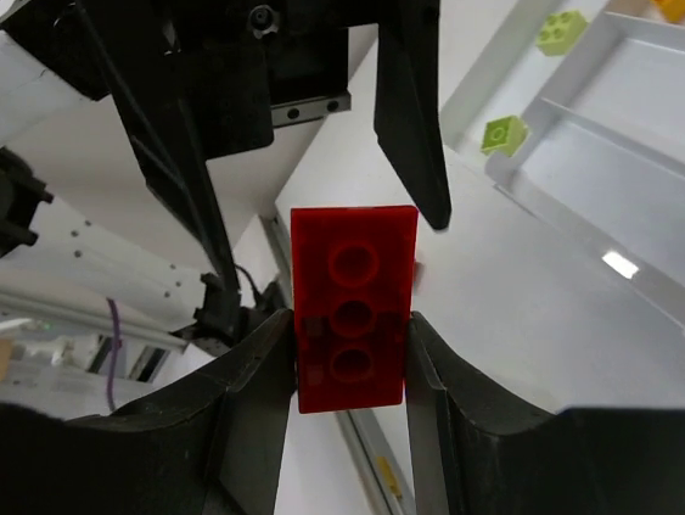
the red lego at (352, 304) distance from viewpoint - 13 centimeters
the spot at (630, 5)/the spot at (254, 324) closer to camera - The spot at (630, 5)
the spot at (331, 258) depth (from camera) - 12 centimeters
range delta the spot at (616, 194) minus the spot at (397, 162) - 14 centimeters
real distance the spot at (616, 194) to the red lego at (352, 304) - 30 centimeters
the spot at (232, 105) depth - 21 centimeters
